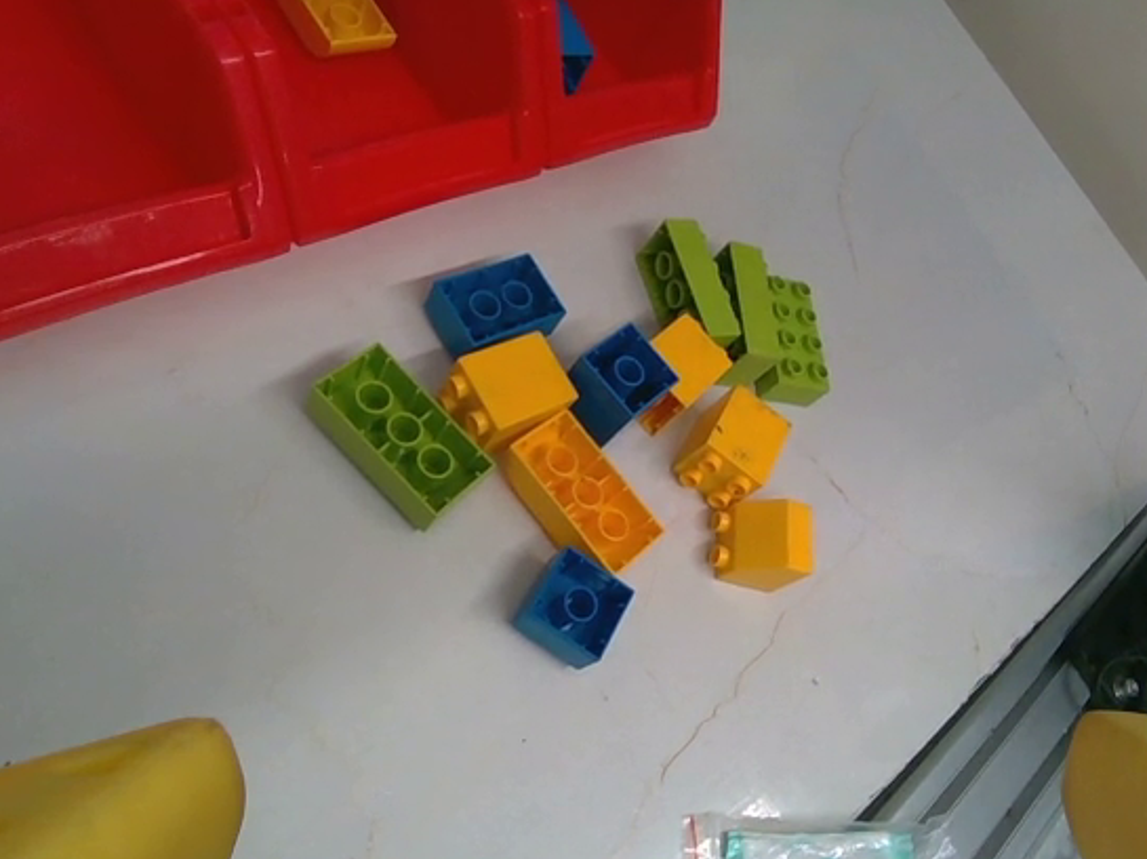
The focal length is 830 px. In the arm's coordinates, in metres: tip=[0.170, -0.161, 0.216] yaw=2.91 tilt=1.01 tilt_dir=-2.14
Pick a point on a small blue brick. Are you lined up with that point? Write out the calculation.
Small blue brick: at (483, 306)
Going straight down, the gripper lands at: (348, 837)
Offset right in the picture ≈ 0.021 m
Offset up in the picture ≈ 0.199 m
Picture right, in the arm's axes = (cos(yaw), sin(yaw)) = (cos(2.91), sin(2.91)) = (-0.973, 0.230)
Picture up, in the arm's axes = (-sin(yaw), cos(yaw)) = (-0.230, -0.973)
Move = offset right * picture right + offset up * picture up = 0.021 * (-0.973, 0.230) + 0.199 * (-0.230, -0.973) = (-0.066, -0.189) m
Goal = tip + move = (0.170, -0.161) + (-0.066, -0.189) = (0.104, -0.350) m
Distance to move = sqrt((-0.066)^2 + (-0.189)^2) = 0.200 m
Lined up (within 0.02 m)? 0.200 >= 0.02, so no
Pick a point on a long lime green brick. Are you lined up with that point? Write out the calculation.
Long lime green brick: at (371, 409)
Going straight down, the gripper lands at: (348, 837)
Offset right in the picture ≈ -0.015 m (measured parallel to the ground, though from here the point appears right of the landing spot)
Offset up in the picture ≈ 0.142 m
Picture right, in the arm's axes = (cos(yaw), sin(yaw)) = (cos(2.91), sin(2.91)) = (-0.973, 0.230)
Picture up, in the arm's axes = (-sin(yaw), cos(yaw)) = (-0.230, -0.973)
Move = offset right * picture right + offset up * picture up = -0.015 * (-0.973, 0.230) + 0.142 * (-0.230, -0.973) = (-0.018, -0.142) m
Goal = tip + move = (0.170, -0.161) + (-0.018, -0.142) = (0.152, -0.303) m
Distance to move = sqrt((-0.018)^2 + (-0.142)^2) = 0.143 m
Lined up (within 0.02 m)? 0.143 >= 0.02, so no
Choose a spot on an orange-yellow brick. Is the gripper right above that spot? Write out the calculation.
Orange-yellow brick: at (558, 472)
Going straight down, the gripper lands at: (348, 837)
Offset right in the picture ≈ 0.057 m
Offset up in the picture ≈ 0.129 m
Picture right, in the arm's axes = (cos(yaw), sin(yaw)) = (cos(2.91), sin(2.91)) = (-0.973, 0.230)
Picture up, in the arm's axes = (-sin(yaw), cos(yaw)) = (-0.230, -0.973)
Move = offset right * picture right + offset up * picture up = 0.057 * (-0.973, 0.230) + 0.129 * (-0.230, -0.973) = (-0.085, -0.112) m
Goal = tip + move = (0.170, -0.161) + (-0.085, -0.112) = (0.085, -0.273) m
Distance to move = sqrt((-0.085)^2 + (-0.112)^2) = 0.141 m
Lined up (within 0.02 m)? 0.141 >= 0.02, so no
